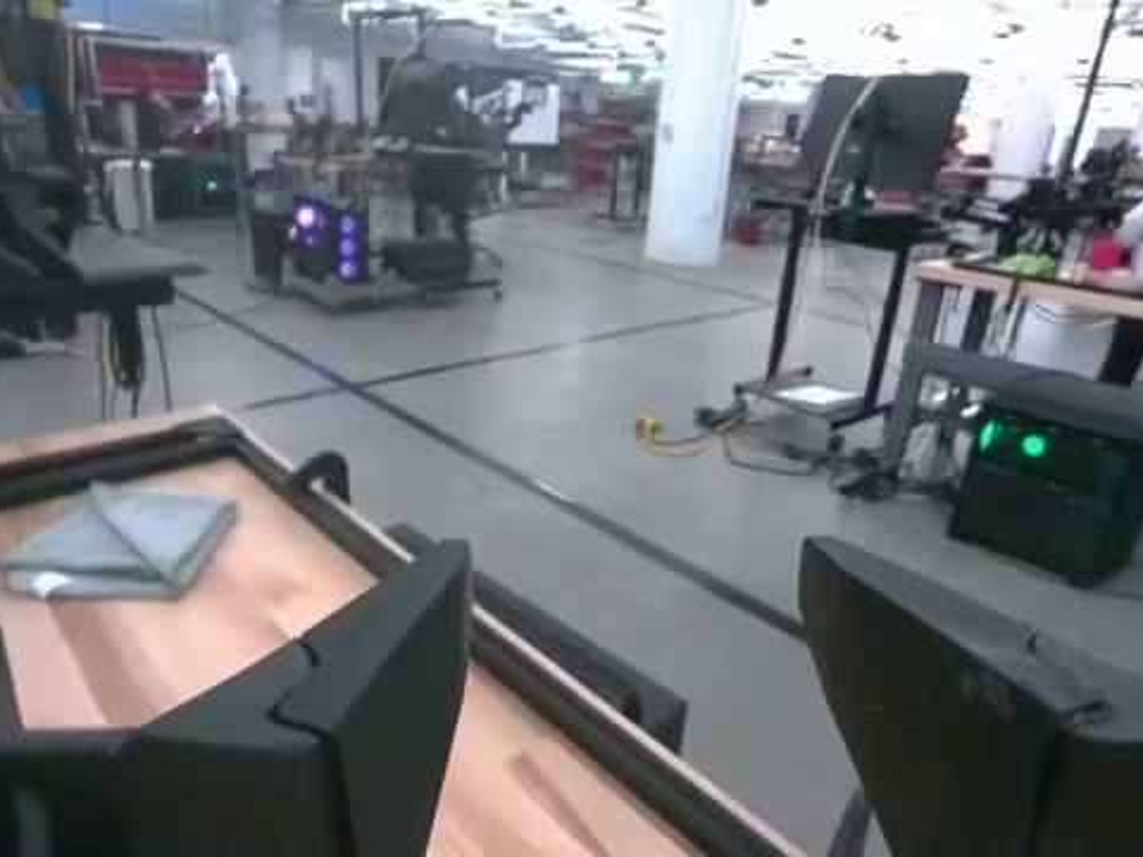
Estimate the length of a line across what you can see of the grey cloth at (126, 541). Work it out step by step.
Actual span ≈ 16.1 cm
Edges: (27, 541), (220, 541)
Span in the image = 220 − 27 = 193 px
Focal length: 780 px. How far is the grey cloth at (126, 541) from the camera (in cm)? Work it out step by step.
Distance from the camera = focal length × actual span / span in the image = 780 × 16.1 / 193 = 65.1 cm
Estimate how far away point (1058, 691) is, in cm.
6.2
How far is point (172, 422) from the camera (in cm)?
93.4
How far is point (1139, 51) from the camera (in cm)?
363.0
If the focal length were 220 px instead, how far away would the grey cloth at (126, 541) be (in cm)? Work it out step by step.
Distance from the camera = focal length × actual span / span in the image = 220 × 16.1 / 193 = 18.4 cm
